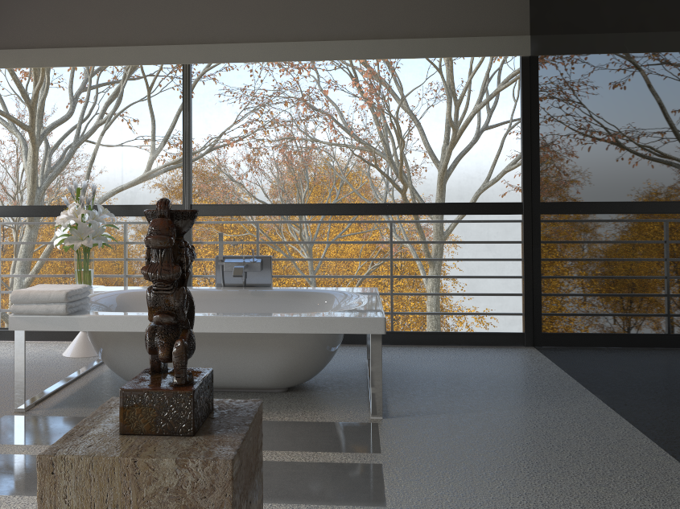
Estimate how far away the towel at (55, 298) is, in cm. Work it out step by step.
Endpoints: (9, 300), (89, 300)
True span ≈ 42.8 cm
Span in pixels = 89 - 9 = 80 px
Focal length ≈ 710 px
Distance = focal length × true span / span in pixels = 710 × 42.8 / 80 = 379.8 cm
